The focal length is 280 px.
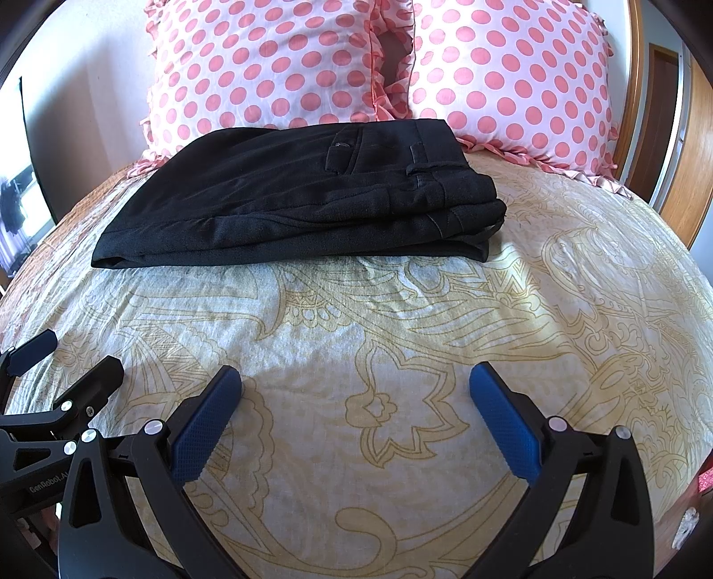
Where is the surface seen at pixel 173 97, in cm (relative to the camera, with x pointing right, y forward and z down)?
(-30.6, 29.5, -32.3)

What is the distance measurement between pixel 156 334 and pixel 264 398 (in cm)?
8.2

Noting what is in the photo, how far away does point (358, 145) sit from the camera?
235mm

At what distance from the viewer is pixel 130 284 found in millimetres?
156

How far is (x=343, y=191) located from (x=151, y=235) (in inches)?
5.43

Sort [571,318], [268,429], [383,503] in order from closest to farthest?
[383,503] < [268,429] < [571,318]

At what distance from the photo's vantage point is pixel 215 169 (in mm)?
230

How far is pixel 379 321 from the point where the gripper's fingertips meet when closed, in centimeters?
2.4

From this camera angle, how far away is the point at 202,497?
73mm

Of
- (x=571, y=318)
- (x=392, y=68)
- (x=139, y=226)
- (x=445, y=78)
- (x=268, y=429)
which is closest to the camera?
(x=268, y=429)

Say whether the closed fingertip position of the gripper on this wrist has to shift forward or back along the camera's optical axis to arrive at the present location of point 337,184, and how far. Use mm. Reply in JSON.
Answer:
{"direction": "forward", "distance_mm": 53}

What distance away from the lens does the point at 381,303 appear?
5.67 inches

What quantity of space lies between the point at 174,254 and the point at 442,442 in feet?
0.61

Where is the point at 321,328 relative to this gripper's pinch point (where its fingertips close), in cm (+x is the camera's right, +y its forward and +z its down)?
(-1.8, 0.4, -1.8)

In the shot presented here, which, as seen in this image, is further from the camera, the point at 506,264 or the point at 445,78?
the point at 445,78

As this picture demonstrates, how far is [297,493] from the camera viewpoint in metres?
0.08

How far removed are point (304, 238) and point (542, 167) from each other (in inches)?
15.04

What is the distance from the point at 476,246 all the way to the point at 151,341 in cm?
20.5

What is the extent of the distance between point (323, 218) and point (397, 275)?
0.174 ft

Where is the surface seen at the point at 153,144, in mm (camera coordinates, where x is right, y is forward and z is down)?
(-430, 401, -308)

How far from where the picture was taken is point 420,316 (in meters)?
0.14

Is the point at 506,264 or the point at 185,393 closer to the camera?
the point at 185,393

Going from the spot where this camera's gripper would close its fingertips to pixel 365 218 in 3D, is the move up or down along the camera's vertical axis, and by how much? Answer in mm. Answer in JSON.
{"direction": "up", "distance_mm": 76}

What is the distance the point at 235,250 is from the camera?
15.0 cm

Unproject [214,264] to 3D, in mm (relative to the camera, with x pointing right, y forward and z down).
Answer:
(-89, 156, -16)

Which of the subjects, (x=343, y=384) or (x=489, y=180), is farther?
(x=489, y=180)

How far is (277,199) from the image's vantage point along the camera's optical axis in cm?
17.0
